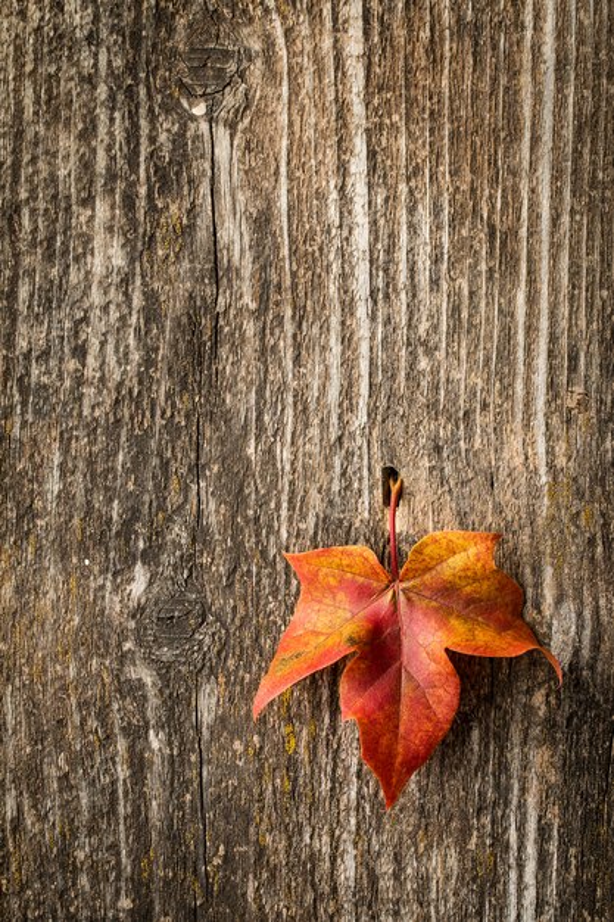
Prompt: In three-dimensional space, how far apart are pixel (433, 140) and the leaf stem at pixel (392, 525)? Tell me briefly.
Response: Somewhere around 3.8 in.

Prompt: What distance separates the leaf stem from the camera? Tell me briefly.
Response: 10.3 in or so.

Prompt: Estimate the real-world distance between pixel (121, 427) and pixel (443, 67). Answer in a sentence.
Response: It comes to 4.8 in.

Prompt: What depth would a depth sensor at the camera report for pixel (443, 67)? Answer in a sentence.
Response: I'd estimate 10.6 in.

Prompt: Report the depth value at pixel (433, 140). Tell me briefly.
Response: Approximately 10.6 in.

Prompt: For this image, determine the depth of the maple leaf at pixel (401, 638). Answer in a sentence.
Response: That's 10.1 in.

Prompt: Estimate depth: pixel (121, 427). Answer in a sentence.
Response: It's roughly 10.8 in from the lens.

